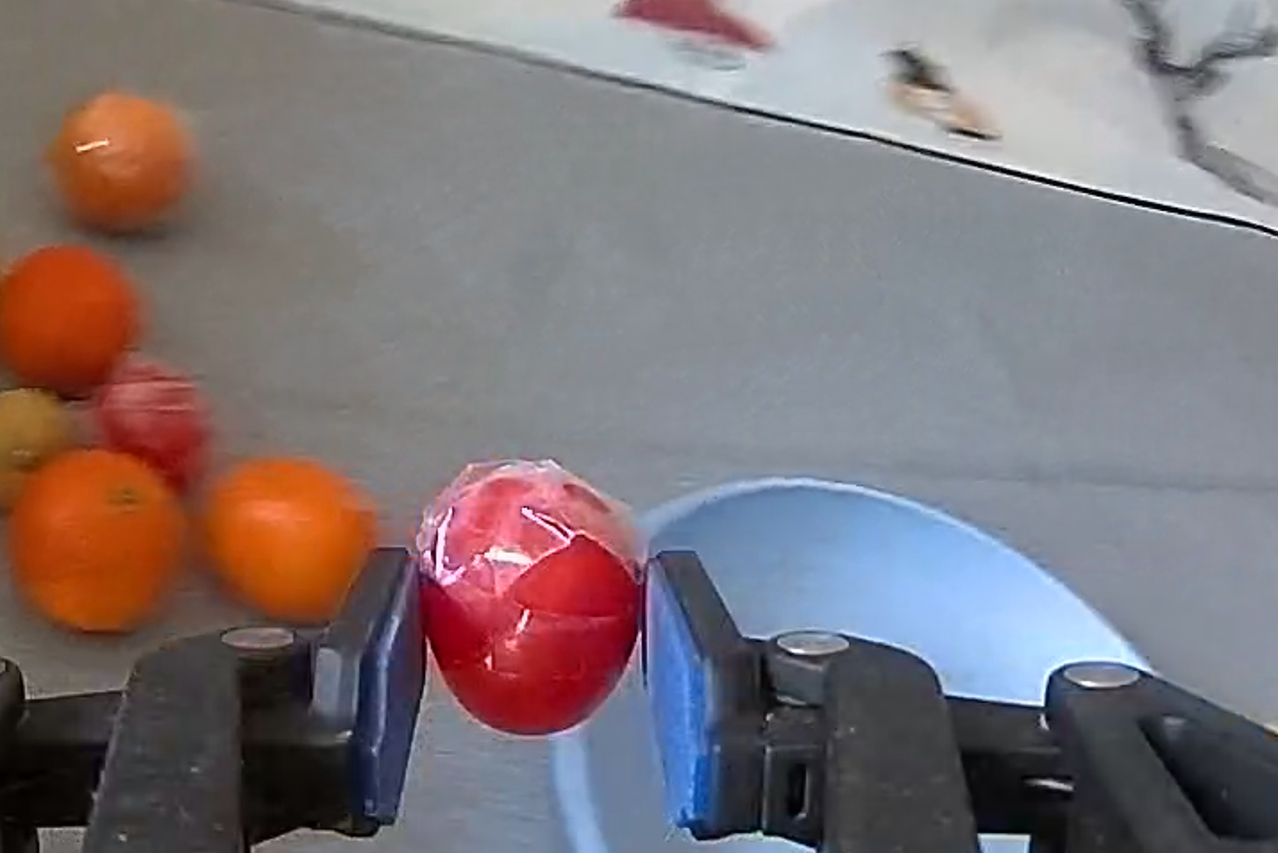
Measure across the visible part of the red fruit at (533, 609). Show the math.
True size ≈ 3.1 cm
Edges: (519, 460), (545, 732)
Apparent size = √((545 − 519)² + (732 − 460)²) = 273 px
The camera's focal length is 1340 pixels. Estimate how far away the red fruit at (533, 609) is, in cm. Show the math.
Depth = focal length × true size / apparent size = 1340 × 3.1 / 273 = 15.2 cm
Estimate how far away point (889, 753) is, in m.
0.084
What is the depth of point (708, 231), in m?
0.488
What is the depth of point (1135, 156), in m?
0.694
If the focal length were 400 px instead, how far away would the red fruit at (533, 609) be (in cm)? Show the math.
Depth = focal length × true size / apparent size = 400 × 3.1 / 273 = 4.5 cm
